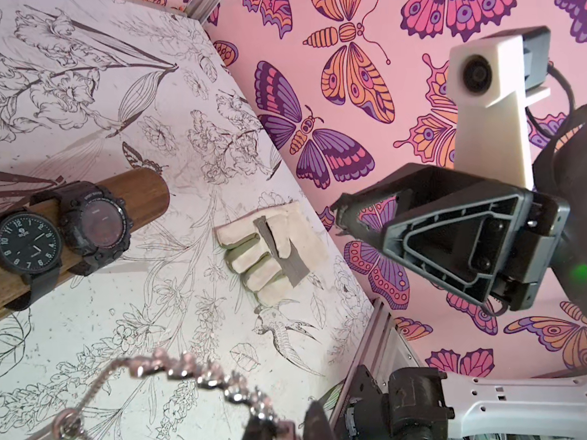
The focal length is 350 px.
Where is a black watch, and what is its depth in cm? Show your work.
Pixel: (96, 225)
Endpoints: (62, 234), (123, 200)
Span in the image = √((123 − 62)² + (234 − 200)²) = 70 px
Physical span ≈ 5.1 cm
Depth = focal length × physical span / span in the image = 350 × 5.1 / 70 = 25.5 cm
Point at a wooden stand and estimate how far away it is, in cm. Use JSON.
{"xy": [150, 201], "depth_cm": 33.4}
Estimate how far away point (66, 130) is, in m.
0.40
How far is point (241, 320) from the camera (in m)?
0.46
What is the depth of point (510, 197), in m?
0.19
